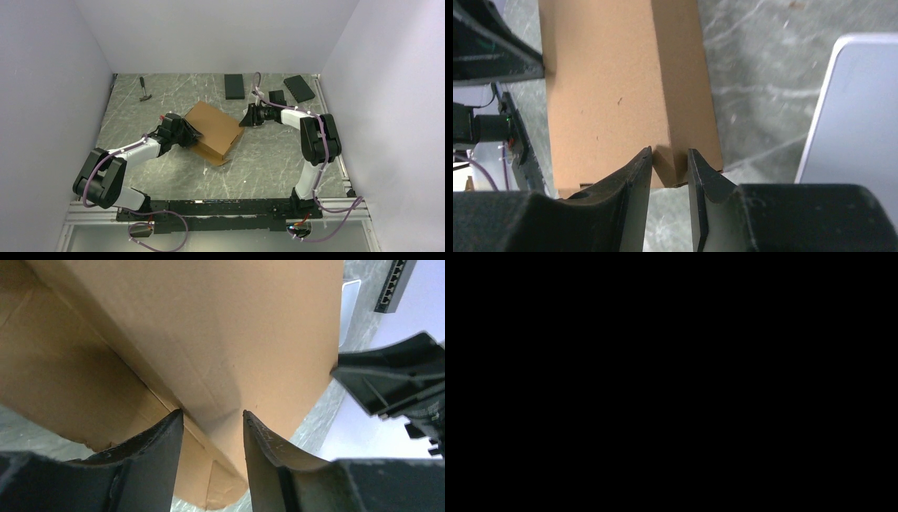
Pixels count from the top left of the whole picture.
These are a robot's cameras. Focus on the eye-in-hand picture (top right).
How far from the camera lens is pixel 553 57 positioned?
24.7 cm

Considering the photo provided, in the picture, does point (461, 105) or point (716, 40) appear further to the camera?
point (461, 105)

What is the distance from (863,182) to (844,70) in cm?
5.8

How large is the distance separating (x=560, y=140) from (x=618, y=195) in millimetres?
194

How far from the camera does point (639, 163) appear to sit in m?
0.110

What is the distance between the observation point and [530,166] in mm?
471

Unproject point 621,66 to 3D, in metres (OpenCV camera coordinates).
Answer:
(-0.044, -0.044, 0.172)

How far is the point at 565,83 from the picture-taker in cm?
22.9

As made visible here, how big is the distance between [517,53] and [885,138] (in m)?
0.302

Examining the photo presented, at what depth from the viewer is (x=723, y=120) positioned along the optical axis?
0.187 m

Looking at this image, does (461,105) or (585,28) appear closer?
(585,28)

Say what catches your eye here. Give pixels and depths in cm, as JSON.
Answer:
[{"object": "translucent white case", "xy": [857, 115], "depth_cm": 11.4}, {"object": "box", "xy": [610, 94], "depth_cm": 18.0}]

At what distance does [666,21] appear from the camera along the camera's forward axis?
162mm

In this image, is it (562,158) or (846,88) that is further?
(562,158)

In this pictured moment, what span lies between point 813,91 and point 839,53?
1.24 inches

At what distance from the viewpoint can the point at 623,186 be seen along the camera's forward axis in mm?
83

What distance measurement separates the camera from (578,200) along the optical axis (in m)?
0.064

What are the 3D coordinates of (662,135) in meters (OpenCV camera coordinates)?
(-0.011, 0.007, 0.146)
